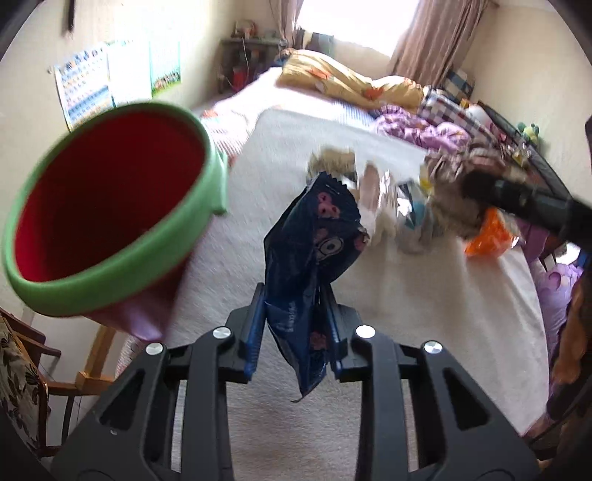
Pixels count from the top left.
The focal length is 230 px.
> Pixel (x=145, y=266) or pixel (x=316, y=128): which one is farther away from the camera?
pixel (x=316, y=128)
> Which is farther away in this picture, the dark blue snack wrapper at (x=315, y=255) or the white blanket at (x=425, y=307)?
The white blanket is the more distant one.
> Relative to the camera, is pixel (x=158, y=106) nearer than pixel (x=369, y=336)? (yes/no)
No.
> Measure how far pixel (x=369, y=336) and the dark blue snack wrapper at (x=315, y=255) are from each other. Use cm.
4.7 cm or so.
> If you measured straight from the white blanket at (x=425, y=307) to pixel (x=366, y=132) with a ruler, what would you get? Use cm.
Roughly 30.0 cm in a straight line.
